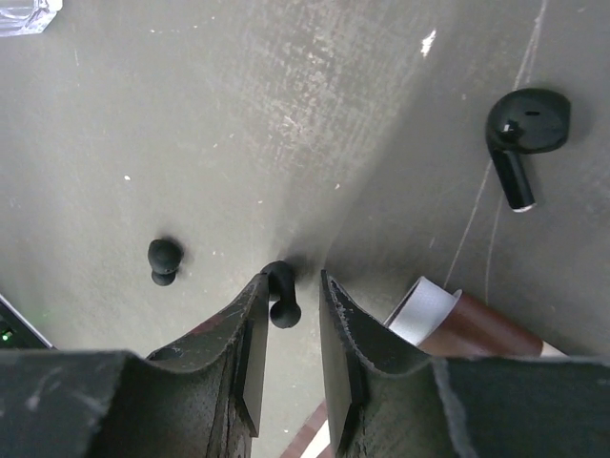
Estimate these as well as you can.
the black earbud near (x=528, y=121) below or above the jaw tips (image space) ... above
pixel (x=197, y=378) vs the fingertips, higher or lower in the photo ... lower
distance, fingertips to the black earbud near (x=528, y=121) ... 9.6 cm
